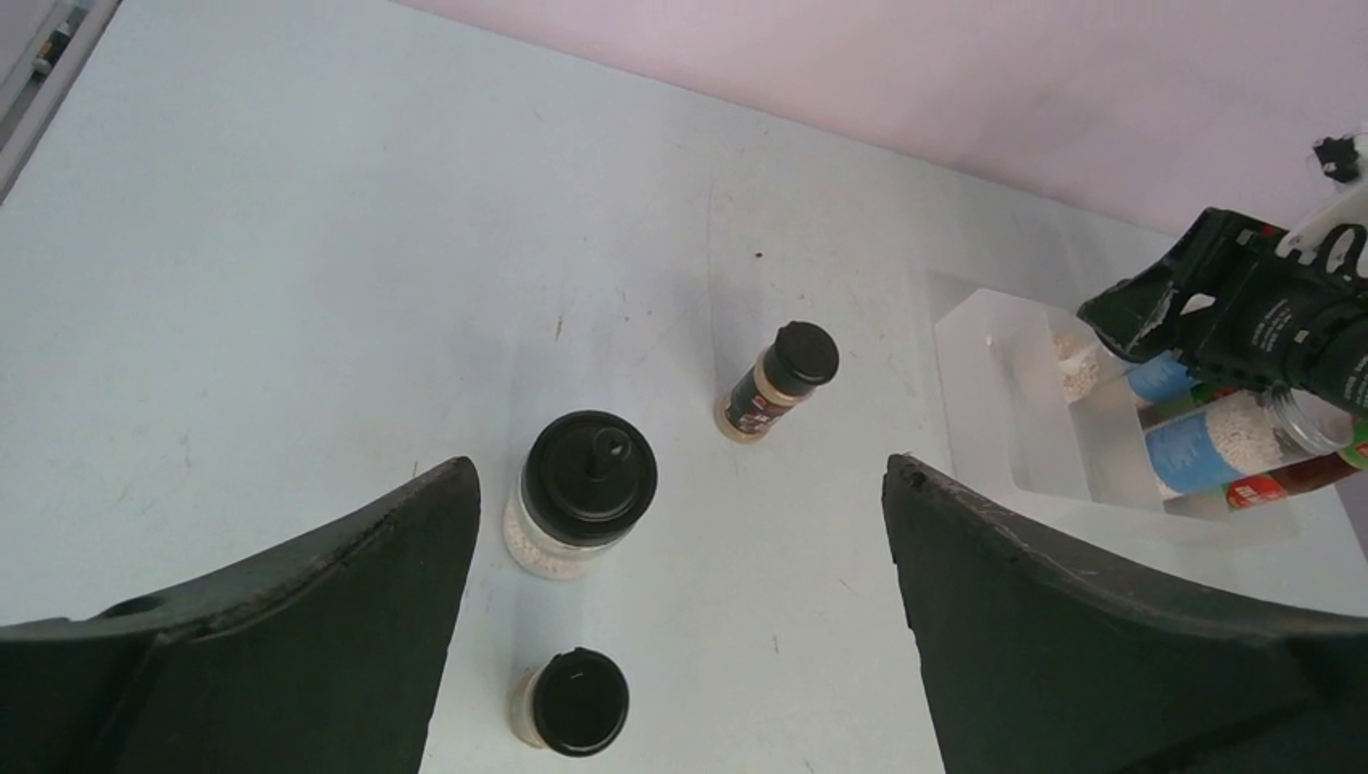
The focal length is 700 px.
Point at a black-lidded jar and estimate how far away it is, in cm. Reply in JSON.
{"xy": [796, 366], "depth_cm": 39.7}
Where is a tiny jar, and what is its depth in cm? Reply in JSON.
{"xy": [581, 495], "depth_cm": 31.7}
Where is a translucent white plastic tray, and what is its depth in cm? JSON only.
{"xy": [1052, 458], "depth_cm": 54.2}
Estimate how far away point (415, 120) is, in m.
0.508
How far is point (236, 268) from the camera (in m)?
0.418
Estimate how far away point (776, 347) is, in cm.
40.1
